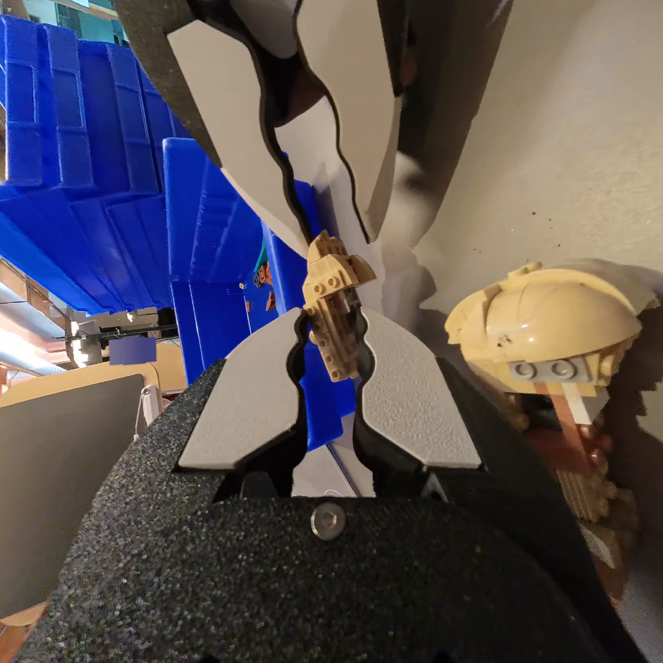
By my estimate, the small tan brick assembly at 333,294 is 13 centimeters from the camera.
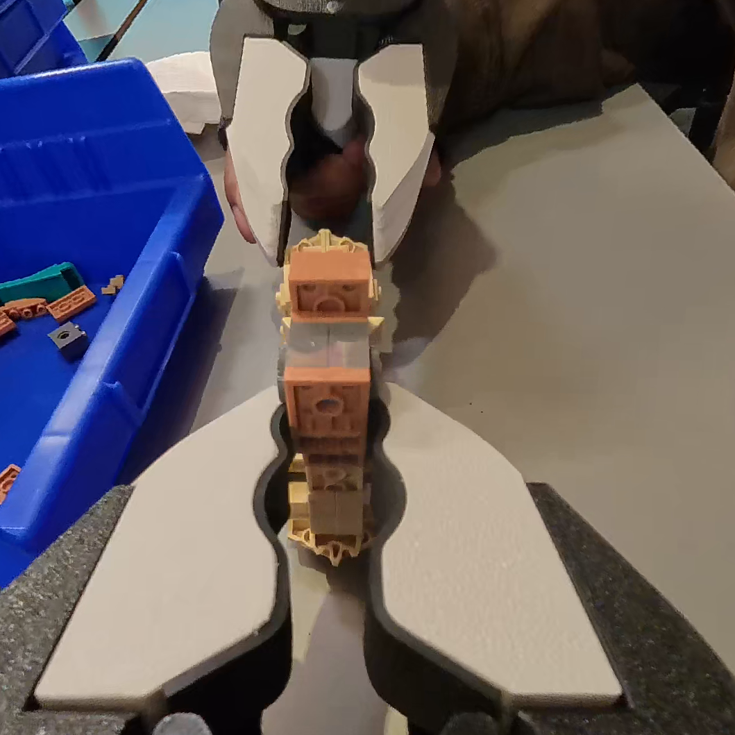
By my estimate, the grey table at 602,379 is 23 centimeters from the camera.
